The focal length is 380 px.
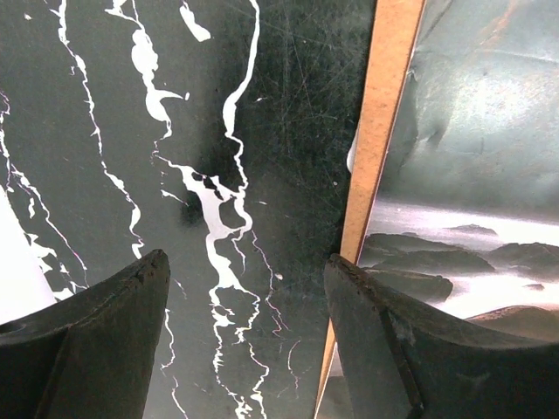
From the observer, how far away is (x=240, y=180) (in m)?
0.136

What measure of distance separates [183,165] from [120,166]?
0.026 m

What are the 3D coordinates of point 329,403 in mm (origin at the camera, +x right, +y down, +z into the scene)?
(28, 108, 211)

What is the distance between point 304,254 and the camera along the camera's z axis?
0.152 meters

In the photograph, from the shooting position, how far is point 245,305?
6.87 inches

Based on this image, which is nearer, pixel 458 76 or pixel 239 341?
pixel 458 76

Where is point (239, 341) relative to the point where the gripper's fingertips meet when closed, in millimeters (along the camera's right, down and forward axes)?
(-7, 49, 43)

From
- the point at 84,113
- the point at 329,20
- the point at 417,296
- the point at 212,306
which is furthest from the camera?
the point at 212,306

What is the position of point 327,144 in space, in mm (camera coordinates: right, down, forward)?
(15, -21, 123)

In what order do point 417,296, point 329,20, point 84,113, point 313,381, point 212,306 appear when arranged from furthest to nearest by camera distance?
1. point 313,381
2. point 212,306
3. point 417,296
4. point 84,113
5. point 329,20

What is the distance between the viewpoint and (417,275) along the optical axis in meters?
0.148

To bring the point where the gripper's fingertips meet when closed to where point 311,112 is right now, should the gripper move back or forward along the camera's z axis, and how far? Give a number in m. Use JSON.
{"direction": "back", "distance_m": 0.031}

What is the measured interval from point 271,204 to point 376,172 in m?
0.039

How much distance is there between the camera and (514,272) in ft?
0.461

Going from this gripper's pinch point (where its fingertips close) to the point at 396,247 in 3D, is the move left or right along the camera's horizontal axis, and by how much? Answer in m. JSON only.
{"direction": "right", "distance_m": 0.056}

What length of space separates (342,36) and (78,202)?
0.122 m

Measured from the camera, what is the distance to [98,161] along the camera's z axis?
0.140 m

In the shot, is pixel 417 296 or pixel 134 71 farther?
pixel 417 296

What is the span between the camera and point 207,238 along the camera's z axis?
15.4 cm

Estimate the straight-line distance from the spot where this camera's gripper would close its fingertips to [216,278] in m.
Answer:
0.027

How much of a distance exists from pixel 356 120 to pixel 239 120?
1.45 inches

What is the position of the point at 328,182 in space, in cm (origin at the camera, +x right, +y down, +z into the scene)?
(1.7, -0.9, 13.1)

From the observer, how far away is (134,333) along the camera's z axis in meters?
0.104

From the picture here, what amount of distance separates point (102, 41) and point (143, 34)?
0.014 metres

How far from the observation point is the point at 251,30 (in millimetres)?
106

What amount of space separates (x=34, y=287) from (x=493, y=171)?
0.216 metres

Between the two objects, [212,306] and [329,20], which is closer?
[329,20]
